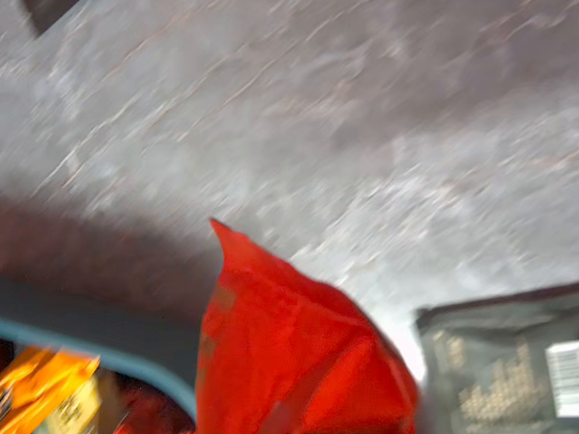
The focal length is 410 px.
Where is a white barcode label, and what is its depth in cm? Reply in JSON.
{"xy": [567, 356], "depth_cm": 19.3}
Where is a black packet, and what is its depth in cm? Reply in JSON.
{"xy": [527, 388], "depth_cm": 20.0}
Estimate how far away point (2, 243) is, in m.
0.28
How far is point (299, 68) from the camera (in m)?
0.20
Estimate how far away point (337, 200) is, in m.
0.21
